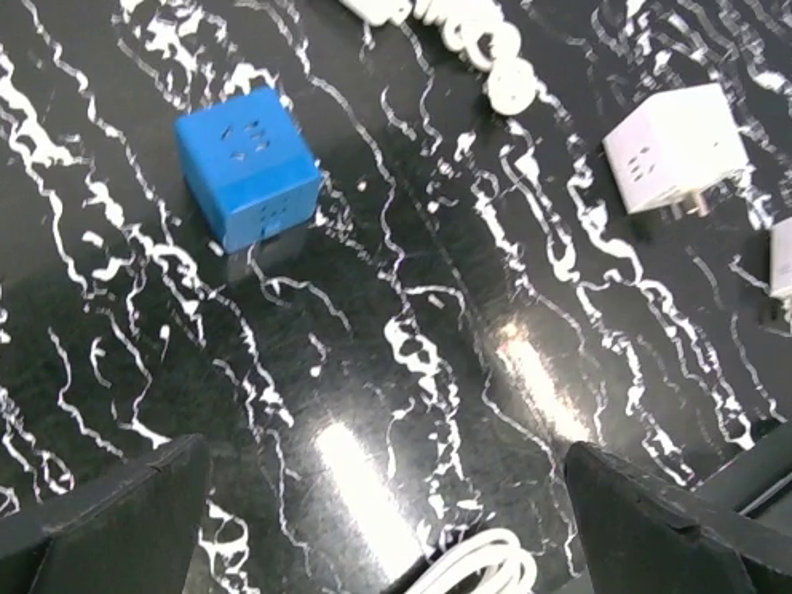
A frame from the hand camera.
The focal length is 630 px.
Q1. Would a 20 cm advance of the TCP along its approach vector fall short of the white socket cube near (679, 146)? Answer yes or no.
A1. Yes.

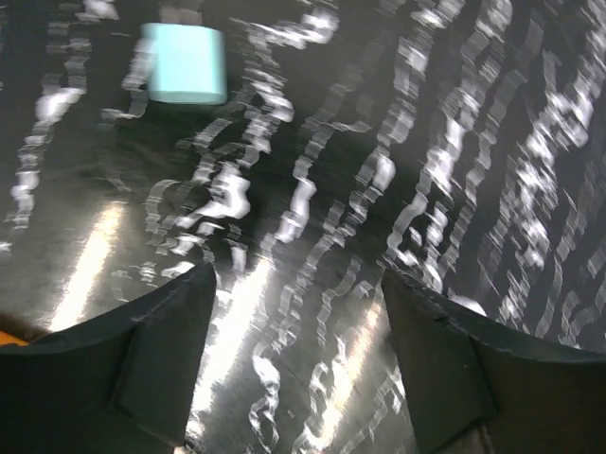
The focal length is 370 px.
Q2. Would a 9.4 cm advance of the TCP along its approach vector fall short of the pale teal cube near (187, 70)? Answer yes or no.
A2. Yes.

